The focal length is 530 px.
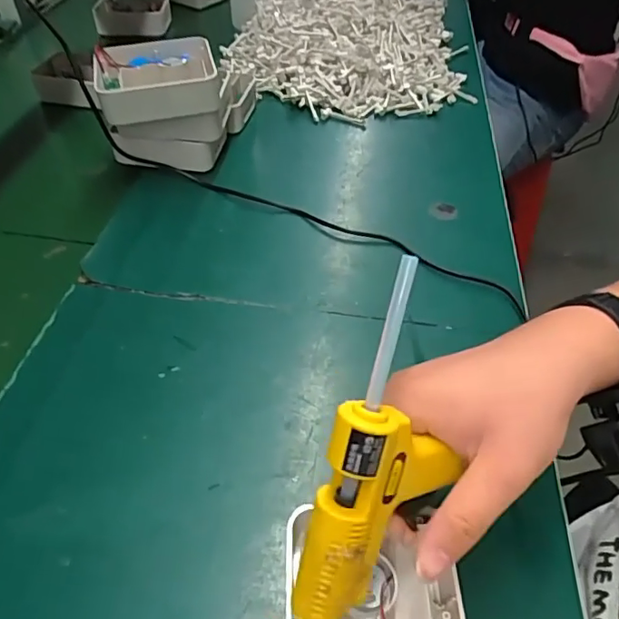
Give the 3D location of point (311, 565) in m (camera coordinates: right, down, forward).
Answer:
(0.001, 0.125, 0.256)

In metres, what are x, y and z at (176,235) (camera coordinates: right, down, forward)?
(-0.141, -0.078, 0.556)

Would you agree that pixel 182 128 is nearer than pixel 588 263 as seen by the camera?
Yes

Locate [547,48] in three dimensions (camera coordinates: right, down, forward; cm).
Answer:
(49.9, -54.6, 110.2)

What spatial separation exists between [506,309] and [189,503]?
0.33 meters

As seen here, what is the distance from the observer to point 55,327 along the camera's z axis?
18.62 inches

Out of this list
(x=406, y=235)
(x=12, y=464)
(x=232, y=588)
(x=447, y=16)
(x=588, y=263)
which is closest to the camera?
(x=232, y=588)

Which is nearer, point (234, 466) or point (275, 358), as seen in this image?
point (234, 466)

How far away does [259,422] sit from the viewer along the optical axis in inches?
16.44

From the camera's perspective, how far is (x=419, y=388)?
0.921 ft

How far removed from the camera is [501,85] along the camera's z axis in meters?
1.16

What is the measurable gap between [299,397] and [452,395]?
0.592 ft

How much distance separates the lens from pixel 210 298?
507 millimetres

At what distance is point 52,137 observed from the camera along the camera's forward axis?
877mm

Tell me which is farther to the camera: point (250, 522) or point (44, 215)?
point (44, 215)

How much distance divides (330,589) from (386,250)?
1.208 ft

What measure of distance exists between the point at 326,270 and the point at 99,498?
11.66 inches

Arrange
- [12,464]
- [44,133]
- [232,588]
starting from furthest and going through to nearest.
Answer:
1. [44,133]
2. [12,464]
3. [232,588]

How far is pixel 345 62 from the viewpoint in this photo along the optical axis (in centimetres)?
80.8

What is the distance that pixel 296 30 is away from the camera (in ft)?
2.94

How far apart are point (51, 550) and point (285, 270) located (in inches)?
12.30

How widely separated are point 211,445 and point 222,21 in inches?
40.35

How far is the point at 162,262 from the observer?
1.728 ft
